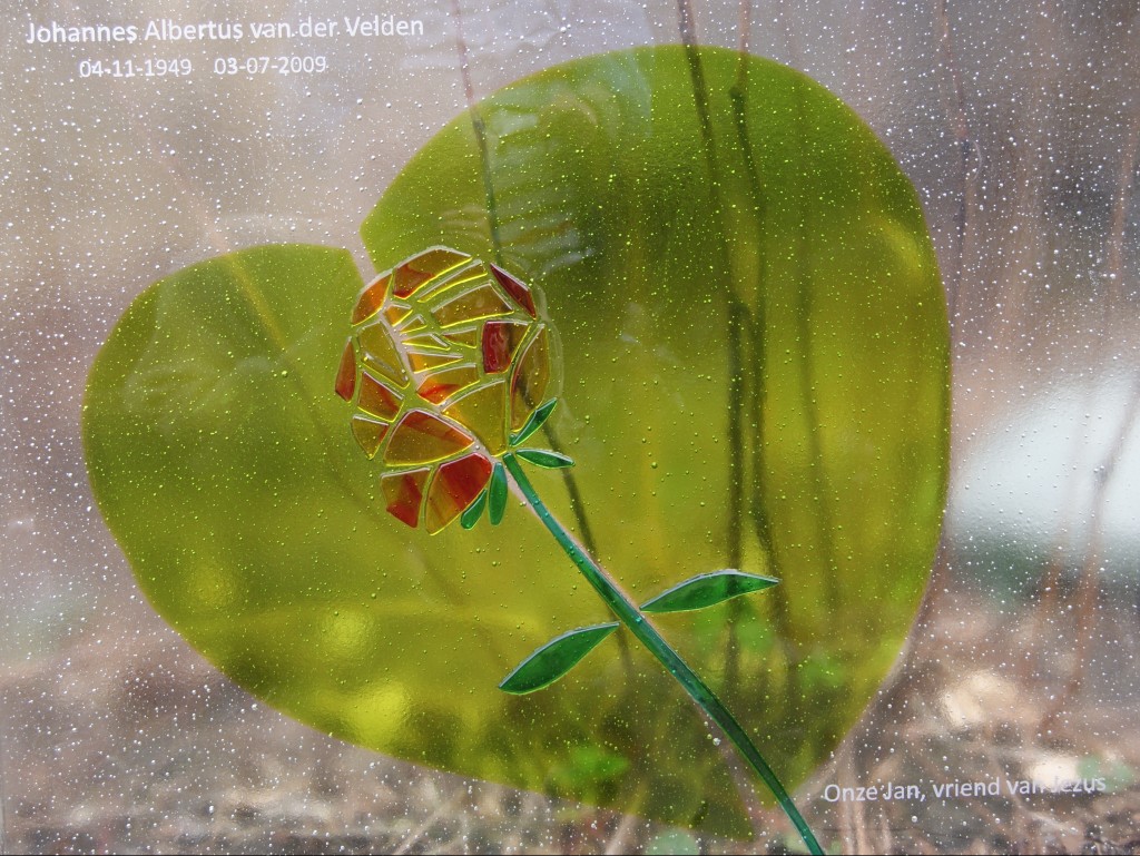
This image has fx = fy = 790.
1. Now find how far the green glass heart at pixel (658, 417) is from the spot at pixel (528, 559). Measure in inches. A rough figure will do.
Looks like 3 inches.
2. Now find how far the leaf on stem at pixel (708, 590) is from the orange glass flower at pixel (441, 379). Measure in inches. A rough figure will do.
Looks like 5 inches.
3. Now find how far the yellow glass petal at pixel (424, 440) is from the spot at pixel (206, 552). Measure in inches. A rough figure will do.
Looks like 4 inches.
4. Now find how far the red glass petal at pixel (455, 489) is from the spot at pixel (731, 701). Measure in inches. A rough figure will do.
Looks like 5 inches.
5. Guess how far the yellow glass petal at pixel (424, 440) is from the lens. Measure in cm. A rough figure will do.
Roughly 30 centimeters from the viewpoint.
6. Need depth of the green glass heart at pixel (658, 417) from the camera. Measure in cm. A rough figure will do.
30 centimeters from the camera.
